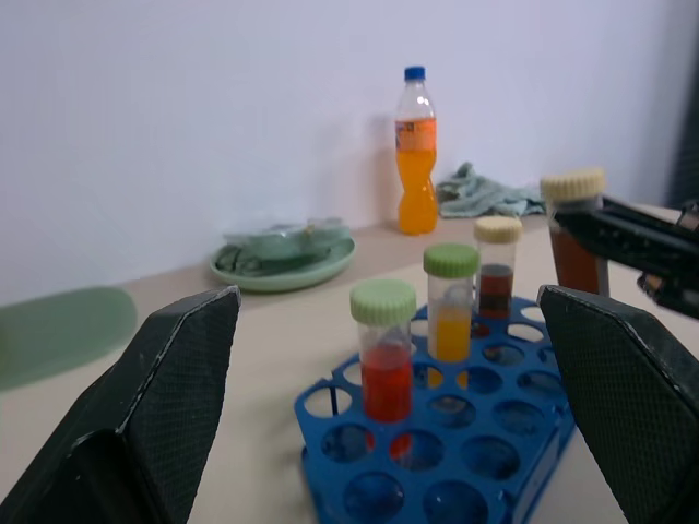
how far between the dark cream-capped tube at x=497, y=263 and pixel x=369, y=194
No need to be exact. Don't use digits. eighteen inches
